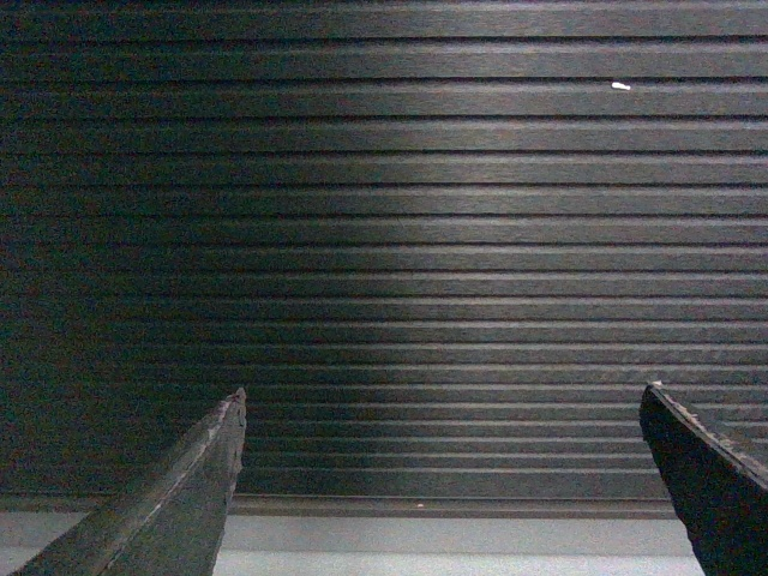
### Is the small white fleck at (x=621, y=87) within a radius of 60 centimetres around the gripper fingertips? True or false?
true

